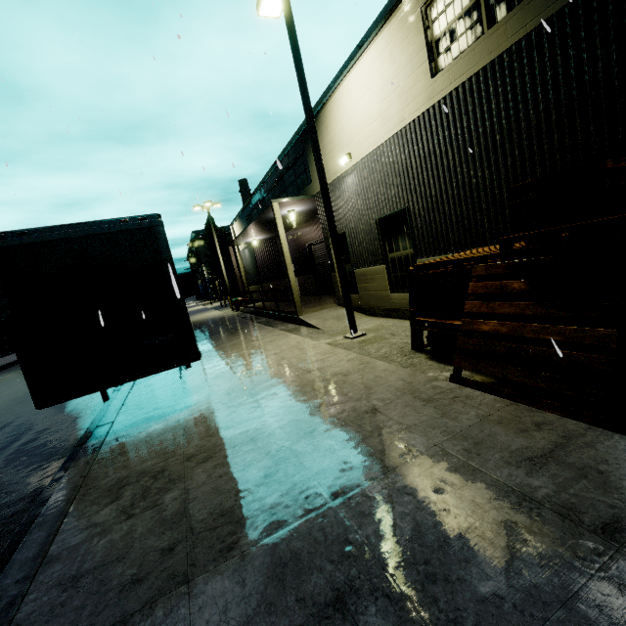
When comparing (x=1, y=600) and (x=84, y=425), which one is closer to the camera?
(x=1, y=600)

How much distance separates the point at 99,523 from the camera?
10.6 ft

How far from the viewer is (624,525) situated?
205cm

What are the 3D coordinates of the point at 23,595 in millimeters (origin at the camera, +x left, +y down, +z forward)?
(2357, 2301, 2553)

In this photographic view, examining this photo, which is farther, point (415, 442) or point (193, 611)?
point (415, 442)

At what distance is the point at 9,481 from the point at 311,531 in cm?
581

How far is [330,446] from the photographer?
12.1 ft

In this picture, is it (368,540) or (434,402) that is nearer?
(368,540)

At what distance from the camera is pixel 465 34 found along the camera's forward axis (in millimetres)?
6406

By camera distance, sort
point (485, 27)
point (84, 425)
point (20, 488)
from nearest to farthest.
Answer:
1. point (20, 488)
2. point (485, 27)
3. point (84, 425)

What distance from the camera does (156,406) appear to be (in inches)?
257

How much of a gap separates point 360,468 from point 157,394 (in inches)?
230

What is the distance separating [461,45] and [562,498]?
324 inches

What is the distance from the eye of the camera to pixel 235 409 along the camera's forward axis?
543 centimetres

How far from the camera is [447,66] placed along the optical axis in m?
6.76

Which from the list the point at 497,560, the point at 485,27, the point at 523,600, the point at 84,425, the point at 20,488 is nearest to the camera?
the point at 523,600

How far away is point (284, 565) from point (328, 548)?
344 mm

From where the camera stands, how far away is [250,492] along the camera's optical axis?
3195mm

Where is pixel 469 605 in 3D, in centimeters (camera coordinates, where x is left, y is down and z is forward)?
(-90, 169, 180)

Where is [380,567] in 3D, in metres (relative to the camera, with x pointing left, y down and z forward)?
(-0.46, 1.74, 2.14)

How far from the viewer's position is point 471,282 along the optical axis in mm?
5246

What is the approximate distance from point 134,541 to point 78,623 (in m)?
0.67

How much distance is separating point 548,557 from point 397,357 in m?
4.97
